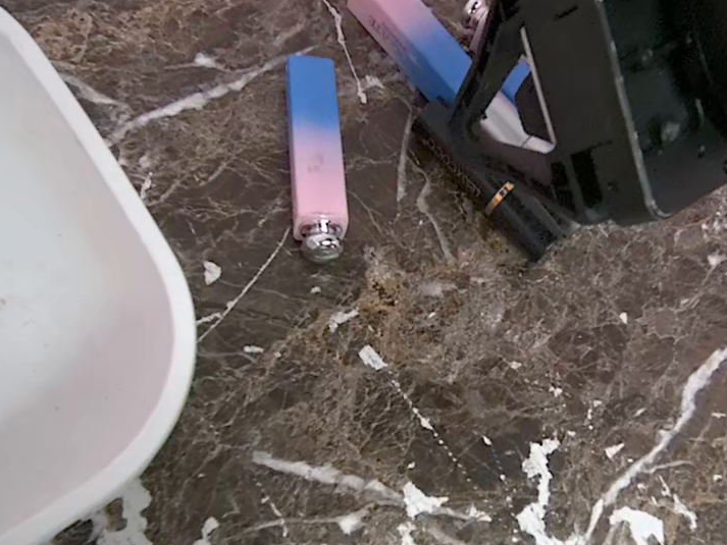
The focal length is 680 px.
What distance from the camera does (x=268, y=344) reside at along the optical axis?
272 millimetres

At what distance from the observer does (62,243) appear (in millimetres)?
269

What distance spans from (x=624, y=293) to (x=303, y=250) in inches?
5.82

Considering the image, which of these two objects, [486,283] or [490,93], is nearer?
[490,93]

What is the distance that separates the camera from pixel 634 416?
28.5 cm

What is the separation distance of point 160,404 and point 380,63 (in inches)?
7.85

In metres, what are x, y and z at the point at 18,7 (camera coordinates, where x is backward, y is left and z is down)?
(-0.311, 0.129, -0.093)

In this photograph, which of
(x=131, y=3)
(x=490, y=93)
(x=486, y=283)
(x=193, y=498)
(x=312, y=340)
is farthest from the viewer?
(x=131, y=3)

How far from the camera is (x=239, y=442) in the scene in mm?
255

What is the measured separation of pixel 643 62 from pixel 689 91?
1.6 centimetres

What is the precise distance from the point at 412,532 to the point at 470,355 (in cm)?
7.3

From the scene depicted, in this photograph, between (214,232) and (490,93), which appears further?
(214,232)

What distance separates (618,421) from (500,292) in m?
0.075

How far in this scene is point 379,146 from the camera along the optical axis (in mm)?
316

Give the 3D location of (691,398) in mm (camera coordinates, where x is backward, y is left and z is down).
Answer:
(-293, -152, 54)

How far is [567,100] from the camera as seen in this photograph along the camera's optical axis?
16.1 centimetres

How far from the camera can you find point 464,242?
0.305 m

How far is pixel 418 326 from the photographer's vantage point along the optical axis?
0.285 m

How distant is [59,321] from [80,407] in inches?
1.19

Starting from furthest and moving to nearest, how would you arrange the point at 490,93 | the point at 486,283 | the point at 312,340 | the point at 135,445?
the point at 486,283
the point at 312,340
the point at 490,93
the point at 135,445

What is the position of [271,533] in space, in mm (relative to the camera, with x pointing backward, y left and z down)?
(-244, 32, 88)

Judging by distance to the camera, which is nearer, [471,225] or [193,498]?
[193,498]

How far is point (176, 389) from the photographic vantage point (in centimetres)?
19.2
